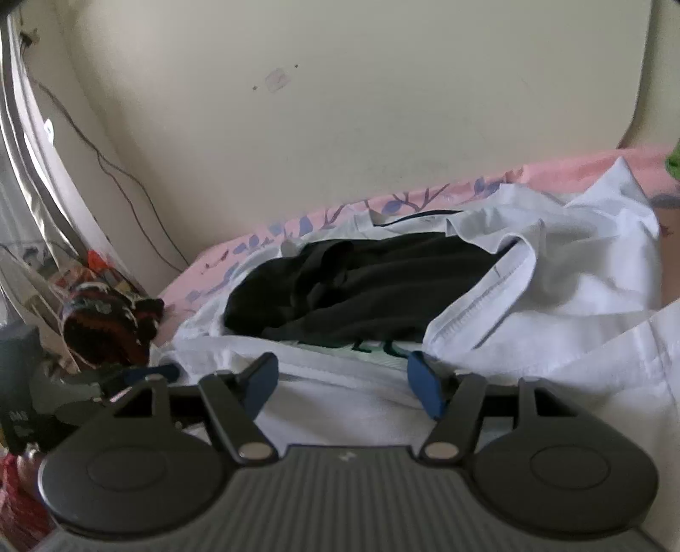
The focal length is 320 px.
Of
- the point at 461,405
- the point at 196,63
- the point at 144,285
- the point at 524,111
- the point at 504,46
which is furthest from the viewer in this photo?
the point at 144,285

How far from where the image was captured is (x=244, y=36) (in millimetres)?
316

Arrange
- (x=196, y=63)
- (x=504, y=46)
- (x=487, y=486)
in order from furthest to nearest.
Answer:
(x=196, y=63)
(x=504, y=46)
(x=487, y=486)

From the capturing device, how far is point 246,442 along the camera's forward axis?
0.199ft

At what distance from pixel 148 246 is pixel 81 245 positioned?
348 millimetres

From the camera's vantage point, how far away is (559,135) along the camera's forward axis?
24.9 cm

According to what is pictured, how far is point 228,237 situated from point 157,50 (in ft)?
1.445

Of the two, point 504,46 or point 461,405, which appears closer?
point 461,405

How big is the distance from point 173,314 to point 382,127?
43.3cm

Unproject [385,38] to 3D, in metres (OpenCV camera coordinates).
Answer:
(0.038, -0.270, 0.263)

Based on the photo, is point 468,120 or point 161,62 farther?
point 161,62

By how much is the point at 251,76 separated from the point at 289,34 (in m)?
0.093

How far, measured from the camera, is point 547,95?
0.749ft

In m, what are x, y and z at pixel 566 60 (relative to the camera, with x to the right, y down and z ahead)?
(0.210, -0.221, 0.190)

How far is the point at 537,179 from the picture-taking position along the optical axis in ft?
0.904

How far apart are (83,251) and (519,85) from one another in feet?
3.841

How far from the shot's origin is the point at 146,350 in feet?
1.268

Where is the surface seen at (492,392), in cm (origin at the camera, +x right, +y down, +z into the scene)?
(4.3, 3.2, 8.4)

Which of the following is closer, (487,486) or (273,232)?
(487,486)

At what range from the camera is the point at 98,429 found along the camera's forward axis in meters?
0.051

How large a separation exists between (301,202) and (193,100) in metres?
0.279

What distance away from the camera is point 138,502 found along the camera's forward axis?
37 millimetres

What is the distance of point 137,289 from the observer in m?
0.710
